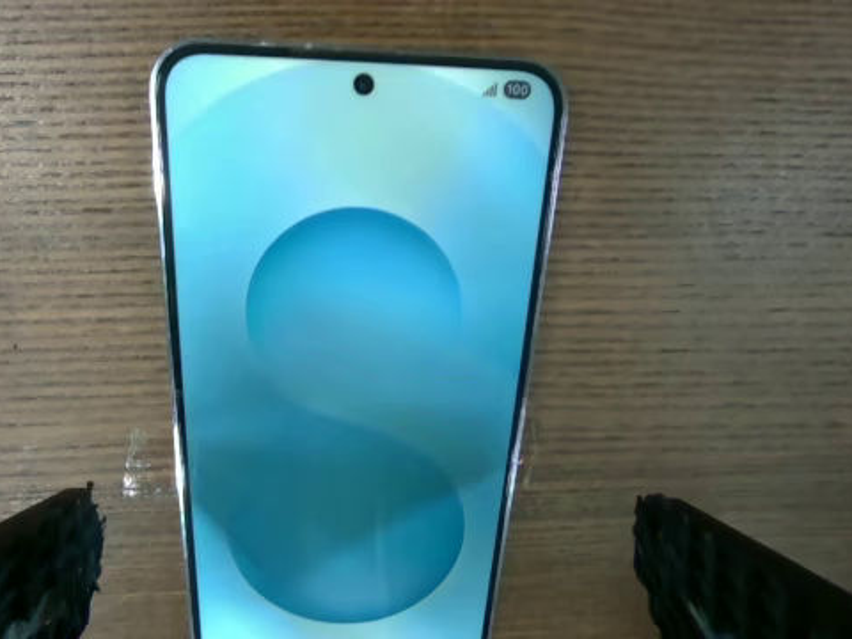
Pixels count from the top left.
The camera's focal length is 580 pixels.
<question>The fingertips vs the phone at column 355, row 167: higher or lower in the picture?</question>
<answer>lower</answer>
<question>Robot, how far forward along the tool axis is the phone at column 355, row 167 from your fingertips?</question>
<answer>35 mm</answer>
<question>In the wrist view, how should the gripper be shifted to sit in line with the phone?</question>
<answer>3 mm to the left, then 51 mm up</answer>
